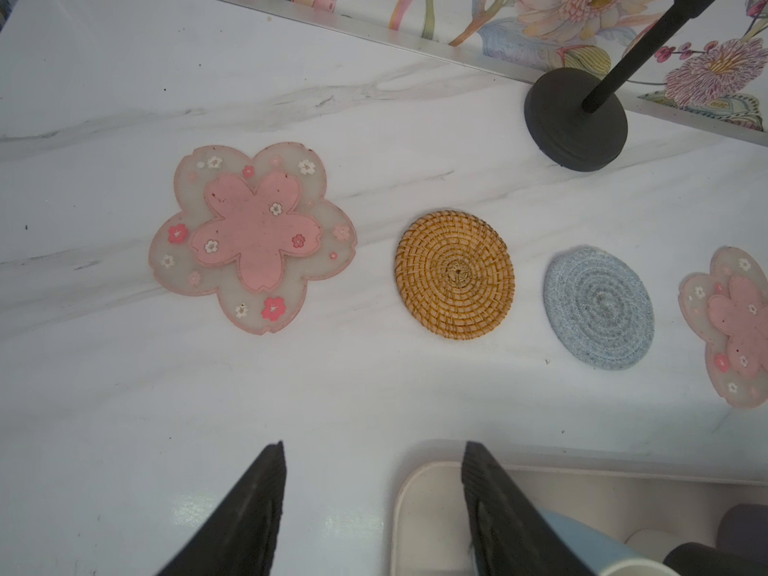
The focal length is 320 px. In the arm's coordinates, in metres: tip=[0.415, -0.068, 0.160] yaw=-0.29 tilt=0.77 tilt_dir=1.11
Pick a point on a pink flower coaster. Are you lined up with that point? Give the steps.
Pink flower coaster: pixel (253, 239)
Spot straight below the gripper: (337, 418)
Offset right in the picture ≈ -0.070 m
Offset up in the picture ≈ 0.126 m
Picture right, in the arm's axes = (cos(yaw), sin(yaw)) = (cos(-0.29), sin(-0.29)) = (0.958, -0.286)
Picture up, in the arm's axes = (-sin(yaw), cos(yaw)) = (0.286, 0.958)
Move = offset right · picture right + offset up · picture up = -0.070 · (0.958, -0.286) + 0.126 · (0.286, 0.958) = (-0.031, 0.141) m
Target = tip + move = (0.415, -0.068) + (-0.031, 0.141) = (0.384, 0.073) m
Distance to move = √((-0.031)² + 0.141²) = 0.144 m
Lined up (within 0.02 m)? 0.144 ≥ 0.02, so no
